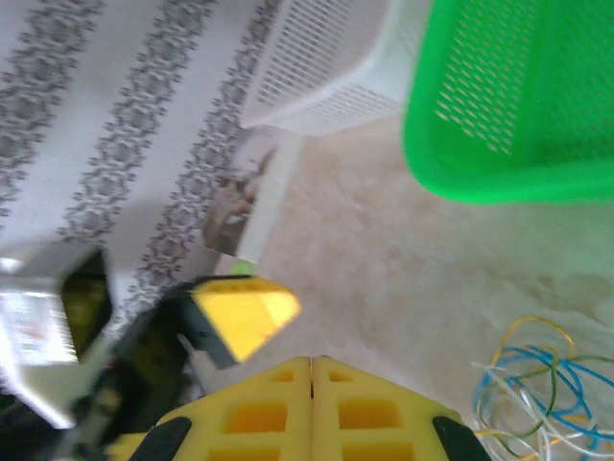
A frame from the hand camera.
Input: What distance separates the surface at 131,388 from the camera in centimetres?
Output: 19 cm.
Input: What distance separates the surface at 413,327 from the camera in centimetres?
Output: 30 cm.
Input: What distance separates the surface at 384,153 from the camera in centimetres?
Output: 40 cm.
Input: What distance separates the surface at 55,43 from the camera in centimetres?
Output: 53 cm.
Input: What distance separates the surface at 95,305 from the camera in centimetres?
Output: 17 cm.
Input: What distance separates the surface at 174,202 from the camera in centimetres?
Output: 66 cm.
